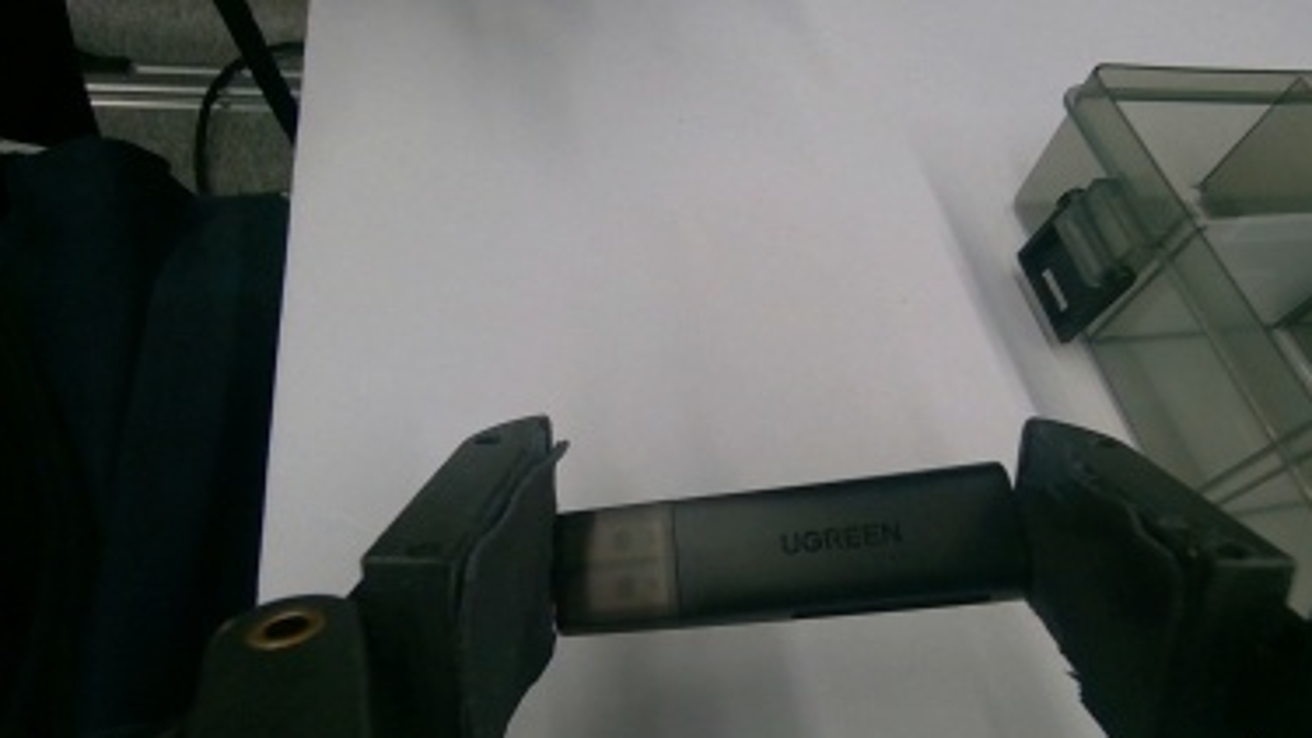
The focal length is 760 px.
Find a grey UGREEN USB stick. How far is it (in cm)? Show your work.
Position in the image: (837, 540)
Edges: (553, 580), (1016, 529)
Apparent size = sqrt((1016 - 553)**2 + (580 - 529)**2) = 466 px
Real size ~ 5.2 cm
Distance from the camera = focal length * real size / apparent size = 760 * 5.2 / 466 = 8.5 cm
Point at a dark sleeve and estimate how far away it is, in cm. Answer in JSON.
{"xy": [120, 435], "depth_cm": 20.1}
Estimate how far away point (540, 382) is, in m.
0.16
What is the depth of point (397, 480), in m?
0.14
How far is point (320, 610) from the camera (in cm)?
6.4
